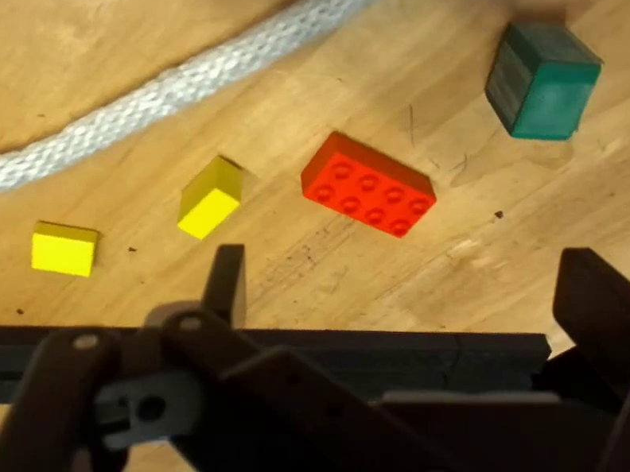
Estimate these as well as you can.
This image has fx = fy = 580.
Query: real length of the red studded brick?
A) 0.066 m
B) 0.133 m
Result: A
Query: Can you tell whether the taller green block located at (544, 83) is broader than 0.09 m?
A) No
B) Yes
Result: A
Query: Is the red studded brick more than 0.09 m in width?
A) No
B) Yes
Result: A
Query: hey which is further back, the black rail or the flatter yellow block located at (64, 249)
A) the flatter yellow block
B) the black rail
Result: B
